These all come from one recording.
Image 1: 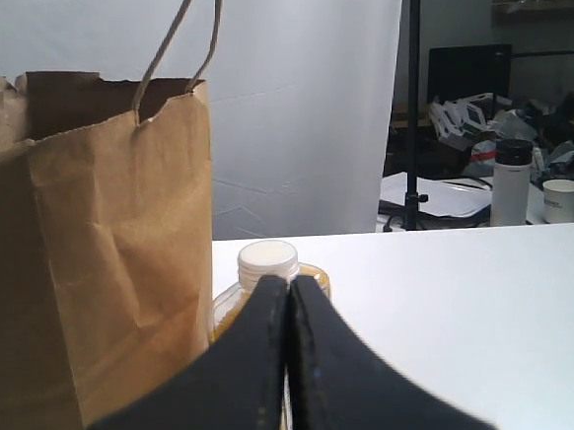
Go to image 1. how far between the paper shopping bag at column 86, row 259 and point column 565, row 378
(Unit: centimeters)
Approximately 40.6 centimetres.
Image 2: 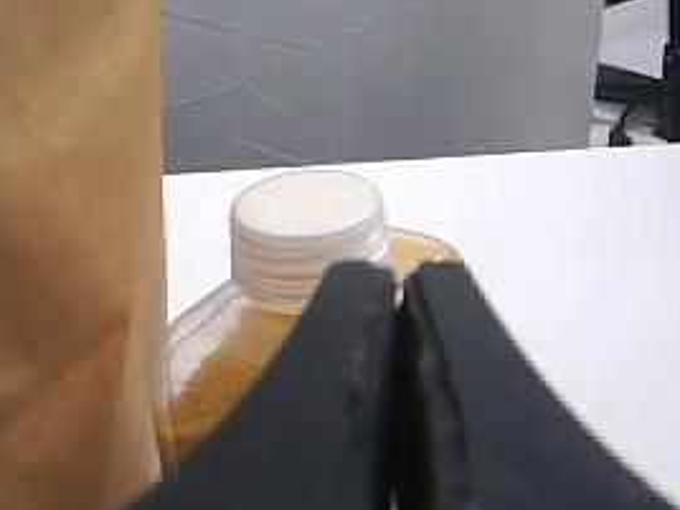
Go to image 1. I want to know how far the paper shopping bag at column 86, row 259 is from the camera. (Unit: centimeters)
The paper shopping bag at column 86, row 259 sits about 23.2 centimetres away.
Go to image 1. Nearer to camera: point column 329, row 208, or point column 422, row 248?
The nearer one is point column 422, row 248.
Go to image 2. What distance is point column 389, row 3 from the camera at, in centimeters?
Its depth is about 107.8 centimetres.
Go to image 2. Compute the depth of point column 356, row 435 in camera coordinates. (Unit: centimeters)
I'd say 8.6 centimetres.
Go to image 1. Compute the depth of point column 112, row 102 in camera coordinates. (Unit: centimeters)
Roughly 39.2 centimetres.
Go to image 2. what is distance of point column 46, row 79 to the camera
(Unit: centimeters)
Around 29.7 centimetres.
